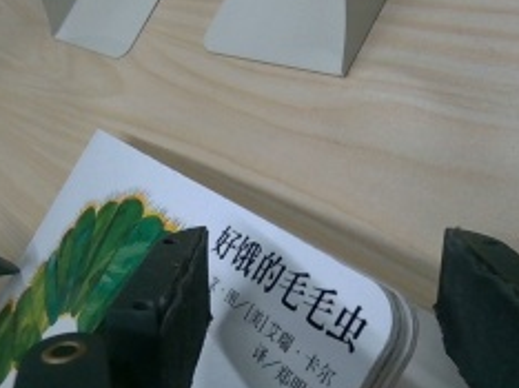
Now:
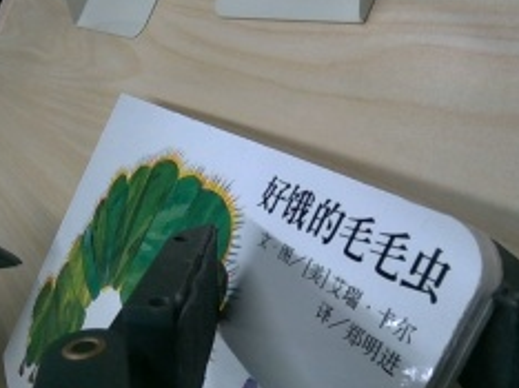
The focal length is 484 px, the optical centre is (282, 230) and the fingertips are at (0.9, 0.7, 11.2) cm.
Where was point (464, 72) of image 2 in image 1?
[429, 130]
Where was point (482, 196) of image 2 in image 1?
[431, 245]
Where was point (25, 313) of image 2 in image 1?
out of view
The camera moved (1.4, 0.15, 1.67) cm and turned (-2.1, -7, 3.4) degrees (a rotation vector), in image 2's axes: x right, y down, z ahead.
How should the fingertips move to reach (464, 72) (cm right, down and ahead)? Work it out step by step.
Same point in image 1: (429, 130)
Lens distortion: small
Corrected for the turn = (429, 130) rotated by (2.1, 7, -3.4) degrees = (491, 95)
Parallax in x = 491 - 464 = 27 px
Pixels from centre = 491 - 282 = 209 px
Depth = (focal length * move right - pixels from centre * move ahead) / parallax = (484 * 1.4 - 209 * 1.67) / 27 = (677.6 - 349.03) / 27 = 328.57 / 27 = 12.2 cm
Right of the camera = (x - centre x) * depth / focal length = (464 - 282) * 12.2 / 484 = 4.6 cm
Down from the camera = (y - centre y) * depth / focal length = (72 - 230) * 12.2 / 484 = -4.0 cm
From the fingertips = (right, down, depth) - fingertips = (4.6, -4.0, 12.2) - (0.9, 0.7, 11.2) = (3.7, -4.7, 1.0) cm
Would closing now pinch that exact spot? no
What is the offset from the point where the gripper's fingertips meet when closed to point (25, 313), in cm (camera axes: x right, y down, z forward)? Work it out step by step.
Same point in image 1: out of view, so can't triangulate
Depth ≈ 20.7 cm
Right of the camera = (x - centre x) * depth / focal length = (25 - 282) * 20.7 / 484 = -11.0 cm
Down from the camera = (y - centre y) * depth / focal length = (313 - 230) * 20.7 / 484 = 3.5 cm
From the fingertips = (right, down, depth) - fingertips = (-11.0, 3.5, 20.7) - (0.9, 0.7, 11.2) = (-11.9, 2.8, 9.5) cm
Would closing now pinch that exact spot? no
